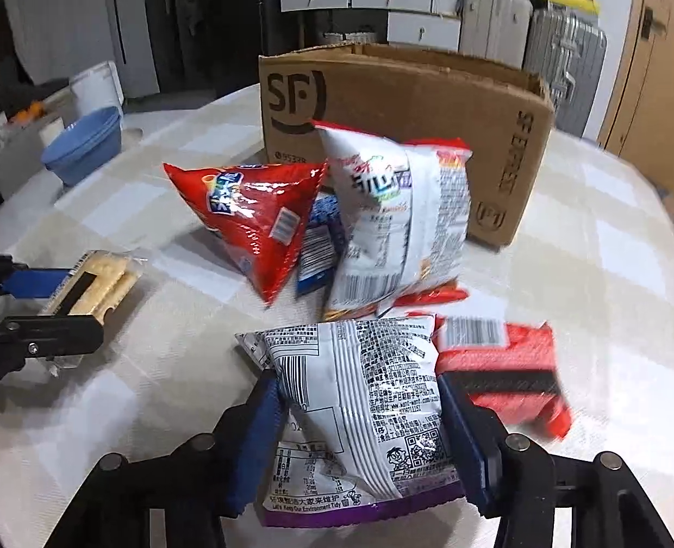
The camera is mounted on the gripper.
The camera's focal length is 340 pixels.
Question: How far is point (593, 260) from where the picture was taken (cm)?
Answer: 21.9 cm

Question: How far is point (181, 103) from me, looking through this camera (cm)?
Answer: 226.4 cm

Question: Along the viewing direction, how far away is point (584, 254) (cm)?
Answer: 22.4 cm

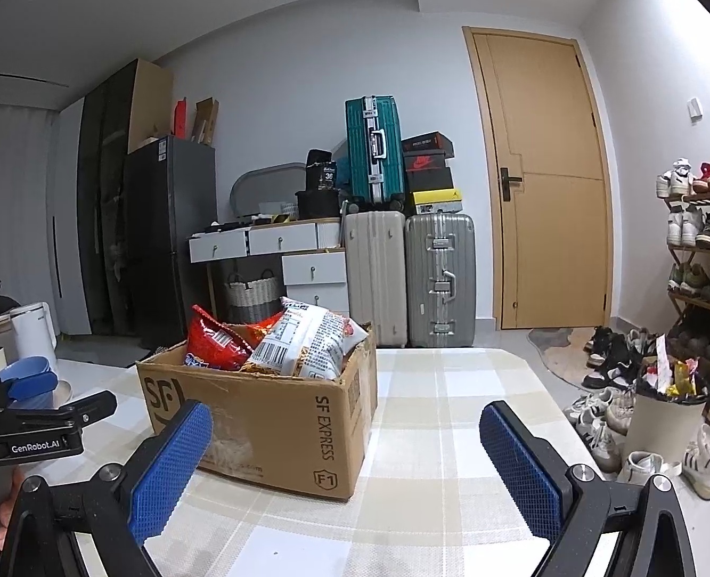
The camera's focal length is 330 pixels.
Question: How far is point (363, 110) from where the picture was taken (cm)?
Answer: 198.6 cm

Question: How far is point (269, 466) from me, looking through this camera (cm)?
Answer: 23.0 cm

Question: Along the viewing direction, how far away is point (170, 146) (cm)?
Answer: 194.2 cm

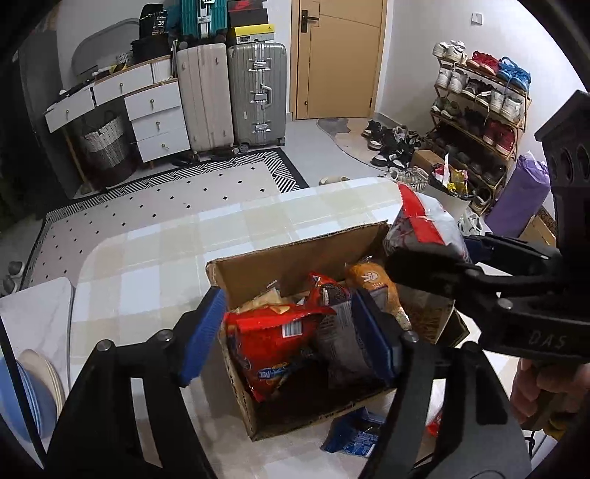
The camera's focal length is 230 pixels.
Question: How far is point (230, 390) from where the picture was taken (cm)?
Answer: 22.2 cm

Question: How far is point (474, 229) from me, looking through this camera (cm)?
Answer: 114.6 cm

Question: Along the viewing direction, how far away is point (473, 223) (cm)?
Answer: 115.7 cm

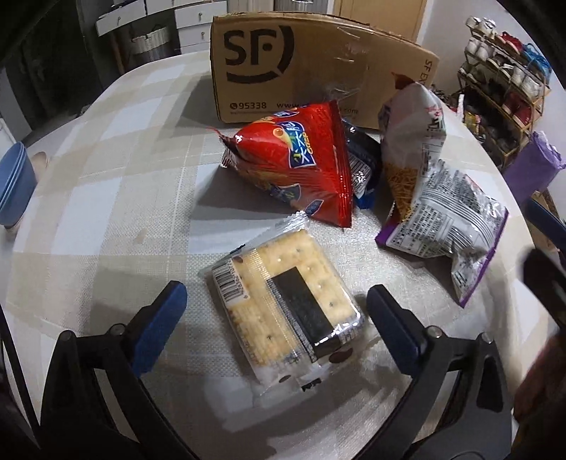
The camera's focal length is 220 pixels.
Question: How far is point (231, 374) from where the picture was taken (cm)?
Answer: 11.4 cm

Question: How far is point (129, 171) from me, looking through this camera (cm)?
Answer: 19.9 cm

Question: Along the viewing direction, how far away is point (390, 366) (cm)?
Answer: 11.4 cm

